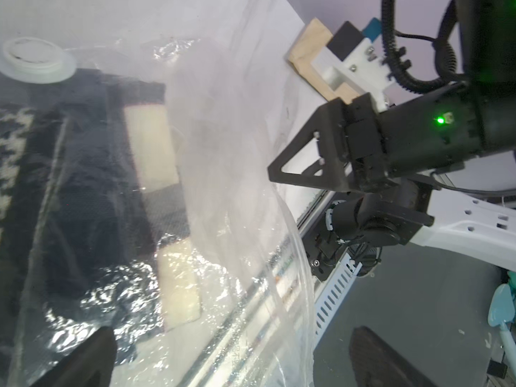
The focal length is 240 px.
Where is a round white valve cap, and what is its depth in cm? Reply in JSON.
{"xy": [30, 59], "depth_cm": 18.7}
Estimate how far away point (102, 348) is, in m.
0.087
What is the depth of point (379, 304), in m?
0.434
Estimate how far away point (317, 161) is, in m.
0.220
